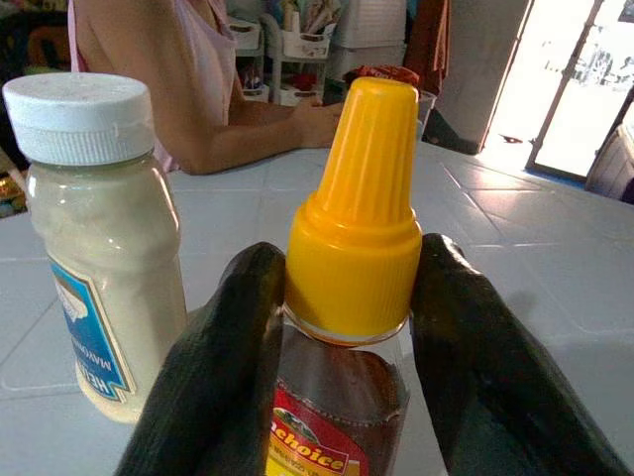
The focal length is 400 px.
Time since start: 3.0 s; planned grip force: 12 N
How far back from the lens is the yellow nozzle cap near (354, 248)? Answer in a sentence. The camera's distance to the yellow nozzle cap near (354, 248) comes out to 73 millimeters.
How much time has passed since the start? 3.0 seconds
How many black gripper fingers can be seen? There are two black gripper fingers.
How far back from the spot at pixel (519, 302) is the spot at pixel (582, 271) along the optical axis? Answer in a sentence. In this image, the spot at pixel (582, 271) is behind the spot at pixel (519, 302) by roughly 51 millimeters.
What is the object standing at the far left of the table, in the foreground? It is a jar of mayonnaise with a white lid.
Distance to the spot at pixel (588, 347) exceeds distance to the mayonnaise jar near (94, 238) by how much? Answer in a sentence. The extra depth of the spot at pixel (588, 347) over the mayonnaise jar near (94, 238) is 136 millimeters.
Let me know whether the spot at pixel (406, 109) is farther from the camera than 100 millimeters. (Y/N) N
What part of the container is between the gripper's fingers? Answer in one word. Cap
